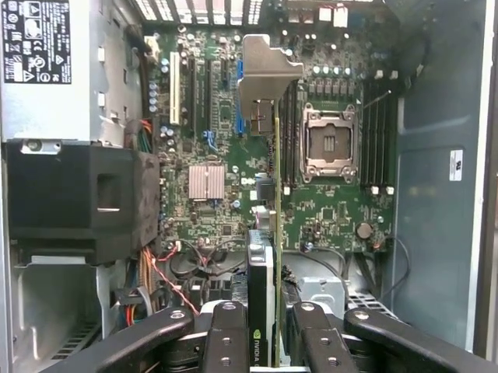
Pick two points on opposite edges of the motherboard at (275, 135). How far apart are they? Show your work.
Physical size ≈ 30.4 cm
Endpoints: (160, 142), (395, 129)
Size in the image = √((395 − 160)² + (142 − 129)²) = 235 px
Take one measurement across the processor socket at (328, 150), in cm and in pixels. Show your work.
Physical size ≈ 8.3 cm
Endpoints: (328, 111), (328, 176)
Size in the image = 176 − 111 = 65 px
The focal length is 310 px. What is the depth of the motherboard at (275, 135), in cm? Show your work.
Distance = focal length × physical size / size in the image = 310 × 30.4 / 235 = 40.1 cm
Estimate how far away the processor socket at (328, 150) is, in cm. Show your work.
Distance = focal length × physical size / size in the image = 310 × 8.3 / 65 = 39.6 cm
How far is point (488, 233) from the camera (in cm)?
25.8
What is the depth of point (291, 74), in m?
0.13
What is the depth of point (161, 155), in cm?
37.6
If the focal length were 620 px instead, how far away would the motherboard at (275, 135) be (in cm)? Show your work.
Distance = focal length × physical size / size in the image = 620 × 30.4 / 235 = 80.2 cm
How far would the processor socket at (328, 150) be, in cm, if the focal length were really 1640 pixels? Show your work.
Distance = focal length × physical size / size in the image = 1640 × 8.3 / 65 = 209.4 cm
